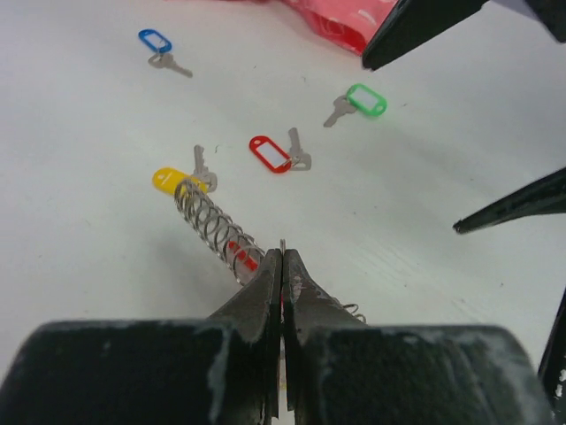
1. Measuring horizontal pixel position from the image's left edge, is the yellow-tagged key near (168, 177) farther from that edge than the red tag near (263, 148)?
No
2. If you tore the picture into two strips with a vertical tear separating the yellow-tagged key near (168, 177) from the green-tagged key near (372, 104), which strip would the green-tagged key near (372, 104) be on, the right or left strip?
Right
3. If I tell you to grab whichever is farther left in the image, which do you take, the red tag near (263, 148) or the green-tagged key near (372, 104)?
The red tag
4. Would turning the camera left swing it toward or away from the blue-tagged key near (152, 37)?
Toward
